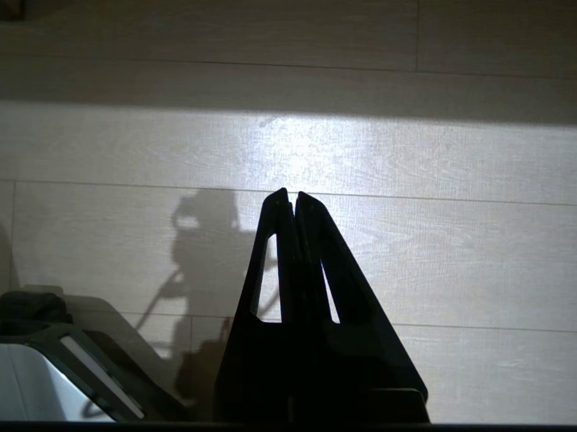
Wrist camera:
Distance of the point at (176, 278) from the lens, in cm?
56.7 centimeters.
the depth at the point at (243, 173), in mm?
575 millimeters.
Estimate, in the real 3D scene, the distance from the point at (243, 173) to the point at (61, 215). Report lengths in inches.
11.1 inches.
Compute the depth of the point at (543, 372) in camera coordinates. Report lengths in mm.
602 millimeters.
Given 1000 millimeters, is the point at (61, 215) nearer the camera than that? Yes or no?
Yes.
